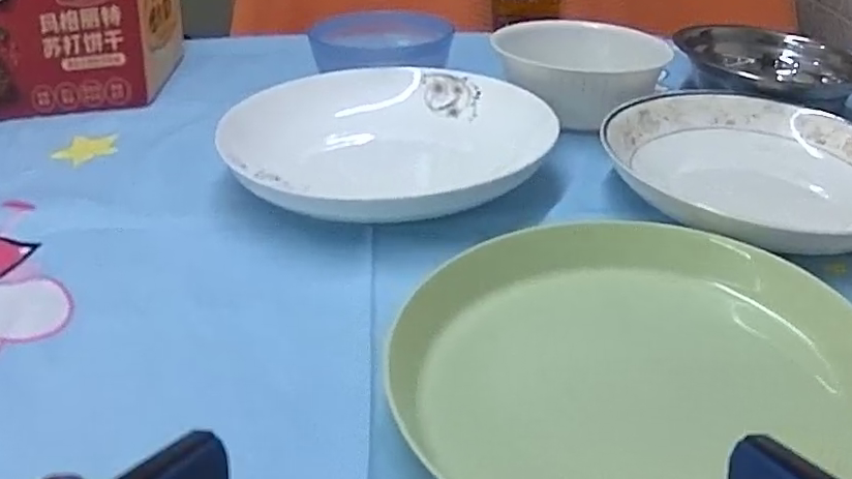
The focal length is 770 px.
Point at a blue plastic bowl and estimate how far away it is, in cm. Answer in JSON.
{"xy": [429, 48], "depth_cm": 47.5}
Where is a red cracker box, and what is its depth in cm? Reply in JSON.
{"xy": [33, 1], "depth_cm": 43.7}
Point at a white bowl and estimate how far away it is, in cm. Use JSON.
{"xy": [355, 145], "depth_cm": 43.5}
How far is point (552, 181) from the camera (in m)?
0.404
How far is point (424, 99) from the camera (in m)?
0.461
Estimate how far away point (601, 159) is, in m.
0.432
